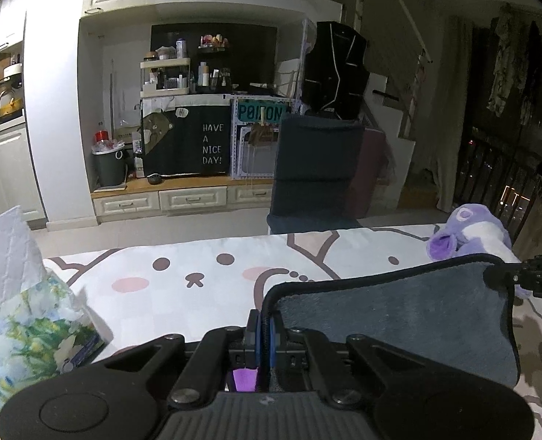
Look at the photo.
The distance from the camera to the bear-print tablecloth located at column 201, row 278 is 0.332 metres.
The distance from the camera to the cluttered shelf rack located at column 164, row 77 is 1.559 metres.
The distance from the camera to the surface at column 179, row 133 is 1.738 metres.
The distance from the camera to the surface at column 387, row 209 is 2.436 metres.
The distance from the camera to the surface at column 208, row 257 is 0.370 metres.
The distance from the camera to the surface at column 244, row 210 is 2.072 metres.
